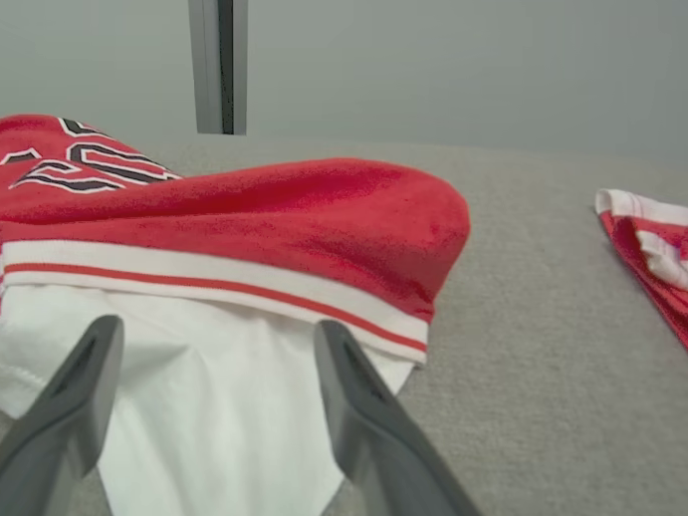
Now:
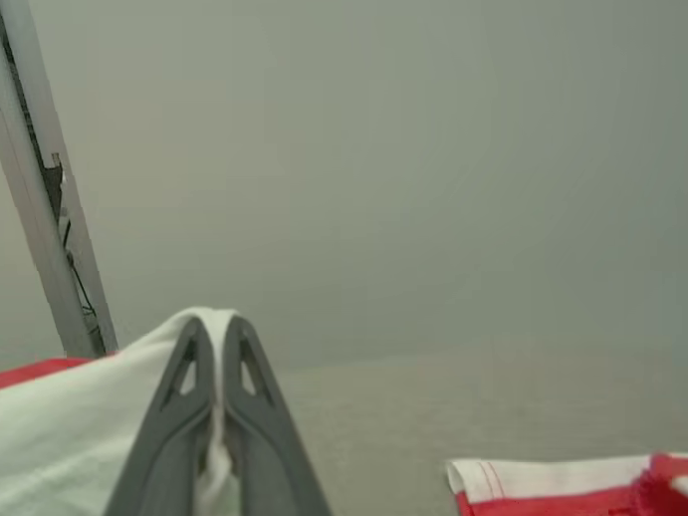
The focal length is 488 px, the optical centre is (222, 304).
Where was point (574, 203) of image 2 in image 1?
out of view
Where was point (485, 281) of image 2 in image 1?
[623, 141]
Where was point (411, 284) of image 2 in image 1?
[548, 127]
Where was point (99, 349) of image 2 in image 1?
[224, 133]
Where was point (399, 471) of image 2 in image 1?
[549, 198]
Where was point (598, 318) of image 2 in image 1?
out of view
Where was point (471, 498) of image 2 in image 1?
[615, 213]
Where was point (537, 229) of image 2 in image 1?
out of view
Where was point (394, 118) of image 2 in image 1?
out of view
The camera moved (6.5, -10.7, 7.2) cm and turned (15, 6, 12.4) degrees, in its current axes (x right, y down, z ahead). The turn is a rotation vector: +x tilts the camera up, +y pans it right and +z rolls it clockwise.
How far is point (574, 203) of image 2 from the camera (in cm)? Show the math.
In image 1: out of view, so can't triangulate
Depth by eye: about 60.6 cm
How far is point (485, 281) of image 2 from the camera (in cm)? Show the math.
In image 1: (623, 141)
Lens distortion: too large to triangulate
Depth by eye: about 62.9 cm
